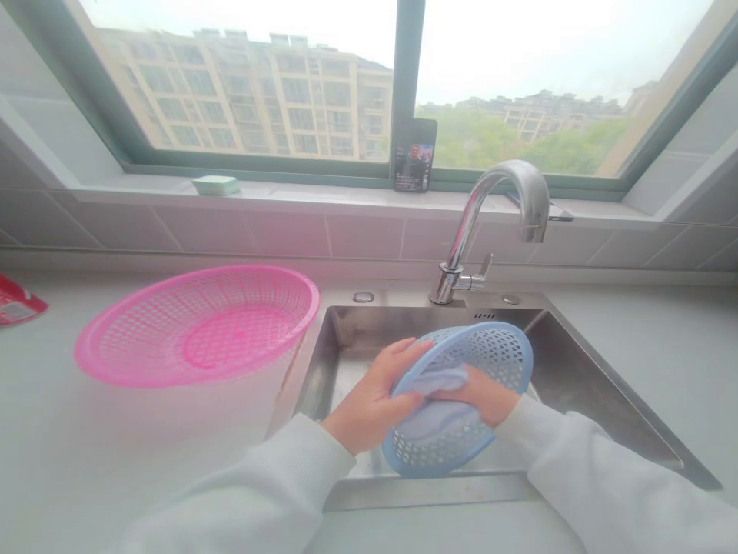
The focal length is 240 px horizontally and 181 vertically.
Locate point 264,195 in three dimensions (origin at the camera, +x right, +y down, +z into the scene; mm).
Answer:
(-192, -203, 489)

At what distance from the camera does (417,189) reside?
1.670 feet

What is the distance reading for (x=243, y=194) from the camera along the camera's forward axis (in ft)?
1.633

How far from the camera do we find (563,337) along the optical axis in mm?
415

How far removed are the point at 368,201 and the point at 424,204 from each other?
10.9 centimetres

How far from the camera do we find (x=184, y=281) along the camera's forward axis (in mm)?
444

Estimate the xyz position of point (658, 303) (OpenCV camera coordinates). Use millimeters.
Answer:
(685, 85, 491)

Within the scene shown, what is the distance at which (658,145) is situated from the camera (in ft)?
1.408

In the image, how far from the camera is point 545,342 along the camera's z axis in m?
0.463

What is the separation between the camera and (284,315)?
47.2cm

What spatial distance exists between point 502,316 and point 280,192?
896mm

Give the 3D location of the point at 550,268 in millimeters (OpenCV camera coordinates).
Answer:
(444, -28, 543)

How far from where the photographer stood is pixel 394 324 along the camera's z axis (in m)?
0.804

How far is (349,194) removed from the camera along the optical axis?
1.661 feet

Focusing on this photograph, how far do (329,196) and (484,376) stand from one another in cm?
47.4

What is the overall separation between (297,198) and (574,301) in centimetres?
70.2
